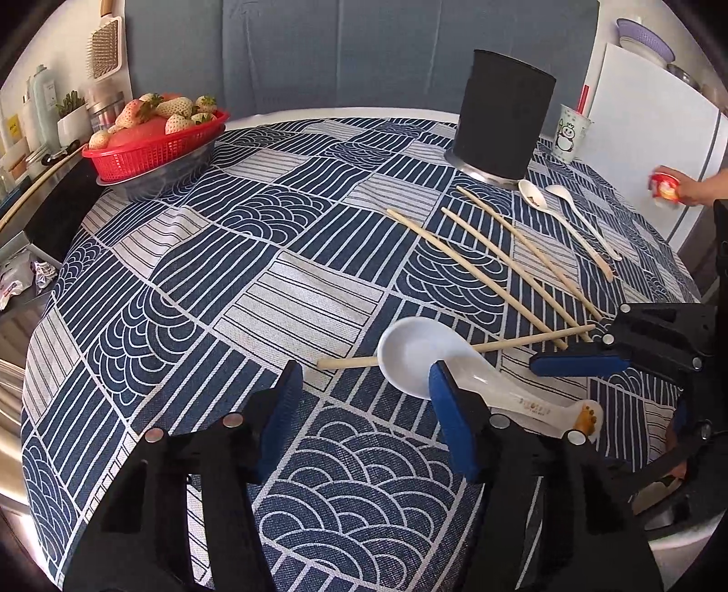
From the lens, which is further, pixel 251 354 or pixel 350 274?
pixel 350 274

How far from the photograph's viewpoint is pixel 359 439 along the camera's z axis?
0.110m

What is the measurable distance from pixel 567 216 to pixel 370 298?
0.962ft

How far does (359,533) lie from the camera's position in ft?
0.272

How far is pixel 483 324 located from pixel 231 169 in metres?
0.287

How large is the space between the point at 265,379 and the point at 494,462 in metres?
0.104

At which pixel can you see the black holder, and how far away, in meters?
(498, 114), 0.231 meters

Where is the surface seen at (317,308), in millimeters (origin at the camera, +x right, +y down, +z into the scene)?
(-25, 7, 154)

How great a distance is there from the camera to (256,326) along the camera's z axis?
142mm

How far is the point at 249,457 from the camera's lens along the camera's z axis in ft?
0.208

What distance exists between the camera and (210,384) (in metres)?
0.118

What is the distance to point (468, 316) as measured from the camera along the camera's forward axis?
0.521ft

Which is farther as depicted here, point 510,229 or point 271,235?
point 510,229

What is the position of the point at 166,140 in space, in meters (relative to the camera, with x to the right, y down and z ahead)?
(-0.169, -0.135, 0.168)

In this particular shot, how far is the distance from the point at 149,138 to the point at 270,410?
0.830ft

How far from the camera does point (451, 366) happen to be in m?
0.120

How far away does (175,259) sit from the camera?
16.7cm

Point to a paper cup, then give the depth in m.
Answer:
(568, 136), 0.422 m

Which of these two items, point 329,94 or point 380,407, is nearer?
point 380,407
